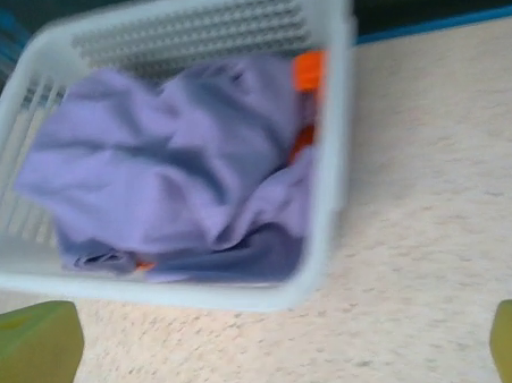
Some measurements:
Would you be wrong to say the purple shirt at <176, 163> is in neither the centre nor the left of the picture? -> yes
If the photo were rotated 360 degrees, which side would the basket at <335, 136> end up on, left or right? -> right
